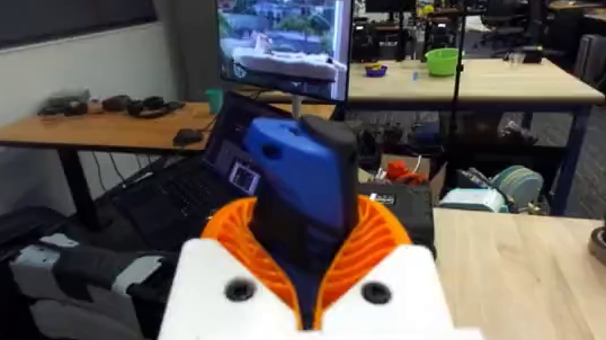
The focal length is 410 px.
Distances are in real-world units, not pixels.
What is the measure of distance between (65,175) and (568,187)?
267.7 centimetres

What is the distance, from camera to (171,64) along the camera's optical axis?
3498 mm

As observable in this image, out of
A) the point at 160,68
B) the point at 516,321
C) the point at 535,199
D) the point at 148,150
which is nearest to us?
the point at 516,321

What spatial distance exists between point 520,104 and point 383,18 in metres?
3.403

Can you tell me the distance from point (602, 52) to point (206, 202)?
464.1 cm

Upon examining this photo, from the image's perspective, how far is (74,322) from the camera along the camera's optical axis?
0.475m

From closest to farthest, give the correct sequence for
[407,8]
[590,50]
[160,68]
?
[160,68] → [590,50] → [407,8]

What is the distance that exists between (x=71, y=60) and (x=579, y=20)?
5094 mm

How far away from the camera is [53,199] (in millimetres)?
2409

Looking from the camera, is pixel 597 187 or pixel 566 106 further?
pixel 597 187

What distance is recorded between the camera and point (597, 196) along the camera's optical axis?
2.475m

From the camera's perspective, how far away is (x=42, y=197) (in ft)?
7.644

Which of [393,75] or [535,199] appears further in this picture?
[393,75]

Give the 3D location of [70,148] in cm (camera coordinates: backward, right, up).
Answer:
(-168.8, -96.3, 9.1)

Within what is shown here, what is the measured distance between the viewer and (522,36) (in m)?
5.601

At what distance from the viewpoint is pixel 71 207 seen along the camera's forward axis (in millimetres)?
2543

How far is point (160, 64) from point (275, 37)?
2.089 meters

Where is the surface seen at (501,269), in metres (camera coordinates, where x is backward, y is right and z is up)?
(-0.712, 0.341, -0.171)

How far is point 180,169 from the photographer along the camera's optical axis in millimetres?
1107

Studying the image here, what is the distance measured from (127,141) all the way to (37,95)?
3.366 feet

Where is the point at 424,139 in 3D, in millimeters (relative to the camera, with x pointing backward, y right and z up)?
(-2774, 806, 206)

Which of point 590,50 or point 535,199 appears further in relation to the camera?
point 590,50

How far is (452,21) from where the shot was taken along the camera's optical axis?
3.510 metres
